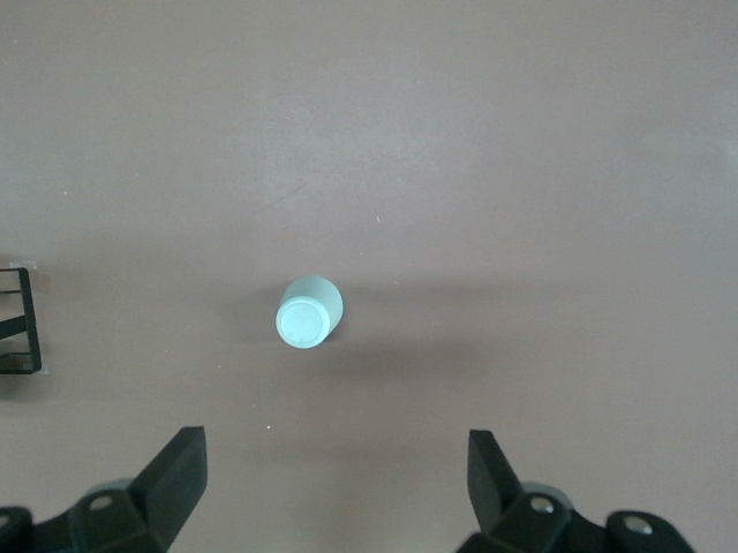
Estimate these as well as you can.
<question>i need the depth for pixel (x=563, y=172)</question>
<answer>Roughly 20.5 in from the viewpoint.</answer>
<question>So how far away from us is pixel (x=334, y=171) in this picture?</question>
<answer>The depth is 20.4 in.</answer>
<question>Say the depth of the rack seen at (x=17, y=322).</question>
<answer>Estimated at 20.4 in.</answer>
<question>How far into the scene is pixel (x=2, y=179), counting from the camera?</question>
<answer>20.4 in, roughly.</answer>
<question>How far back from the lens is pixel (x=549, y=295)?</question>
<answer>21.4 in from the camera.</answer>
